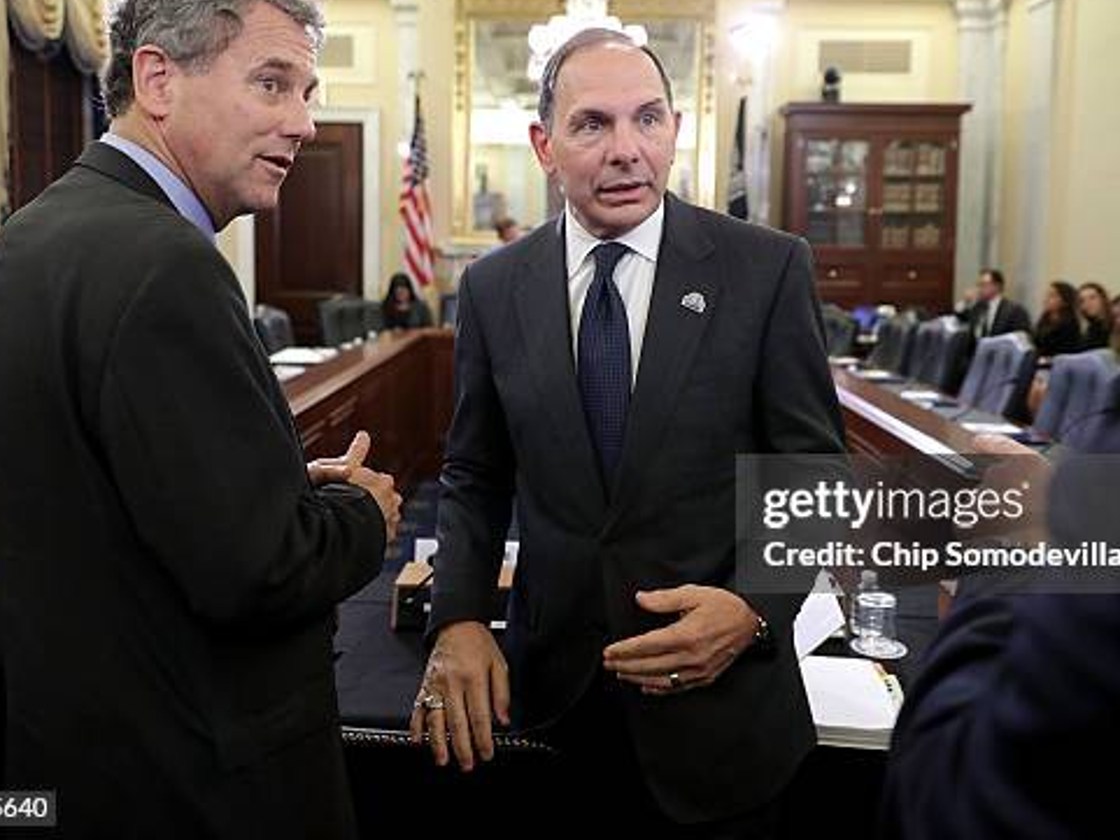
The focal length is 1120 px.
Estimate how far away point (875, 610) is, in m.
1.974
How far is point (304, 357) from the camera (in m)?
6.746
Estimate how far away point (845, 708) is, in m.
1.688
